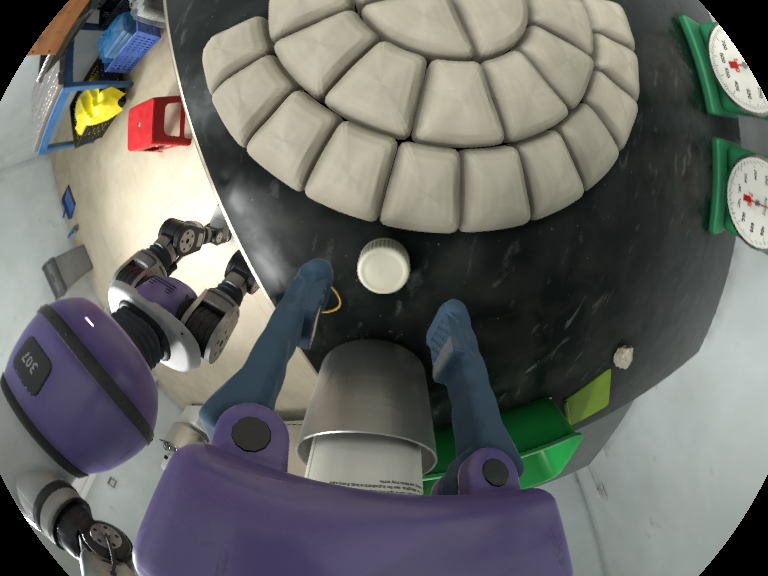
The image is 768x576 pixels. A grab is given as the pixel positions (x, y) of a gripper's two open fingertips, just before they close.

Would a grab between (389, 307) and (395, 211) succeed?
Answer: No

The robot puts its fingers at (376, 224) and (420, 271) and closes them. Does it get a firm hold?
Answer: No

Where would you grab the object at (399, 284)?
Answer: [[344, 259], [422, 266]]

